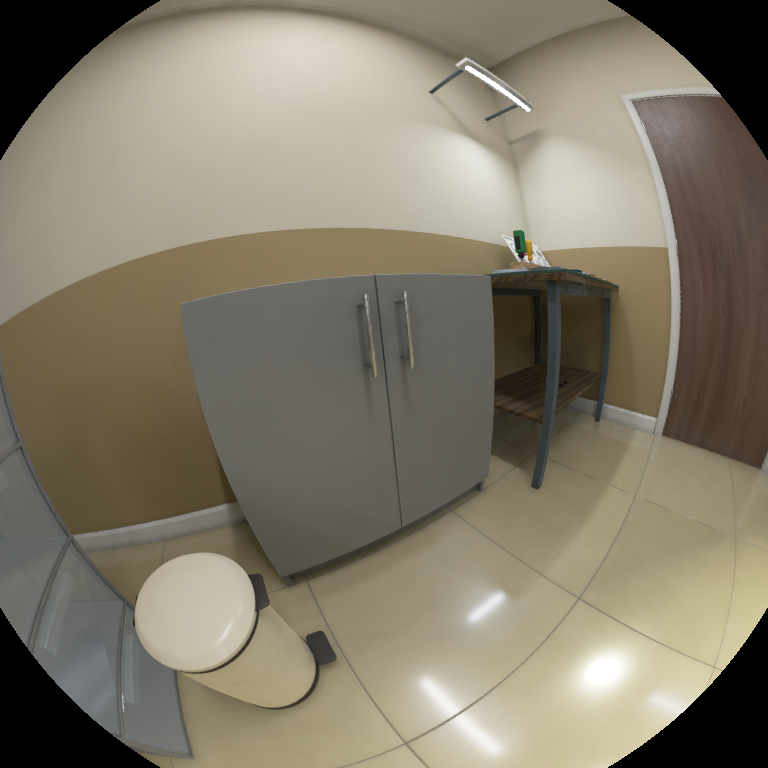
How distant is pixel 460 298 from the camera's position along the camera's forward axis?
2.223 feet

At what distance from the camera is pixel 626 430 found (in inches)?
43.38

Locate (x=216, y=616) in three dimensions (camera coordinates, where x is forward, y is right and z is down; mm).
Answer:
(219, -234, 325)

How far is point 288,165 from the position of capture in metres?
0.71

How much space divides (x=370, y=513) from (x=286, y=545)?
24.4cm

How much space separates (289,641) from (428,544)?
0.55m

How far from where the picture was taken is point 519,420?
1489 millimetres

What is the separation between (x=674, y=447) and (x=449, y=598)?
57.04 inches

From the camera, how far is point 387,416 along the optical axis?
2.080ft

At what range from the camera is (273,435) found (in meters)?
0.50

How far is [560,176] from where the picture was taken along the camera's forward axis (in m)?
1.06

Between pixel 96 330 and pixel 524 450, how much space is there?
1.86 metres

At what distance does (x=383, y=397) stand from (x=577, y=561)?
2.565ft

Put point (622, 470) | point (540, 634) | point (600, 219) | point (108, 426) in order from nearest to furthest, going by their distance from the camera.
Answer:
point (540, 634), point (108, 426), point (622, 470), point (600, 219)

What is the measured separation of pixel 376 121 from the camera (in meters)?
0.80

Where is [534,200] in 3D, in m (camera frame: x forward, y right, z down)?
(1.293, 1.005, -1.225)

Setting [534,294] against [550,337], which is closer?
[550,337]

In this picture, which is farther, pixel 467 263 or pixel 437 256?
pixel 467 263

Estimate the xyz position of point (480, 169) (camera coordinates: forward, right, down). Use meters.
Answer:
(1.143, 0.565, -1.257)

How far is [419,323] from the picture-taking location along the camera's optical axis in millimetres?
627

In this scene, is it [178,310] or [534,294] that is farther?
[534,294]

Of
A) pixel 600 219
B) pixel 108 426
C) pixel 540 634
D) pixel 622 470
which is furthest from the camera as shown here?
pixel 600 219

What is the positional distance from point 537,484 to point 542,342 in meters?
1.06
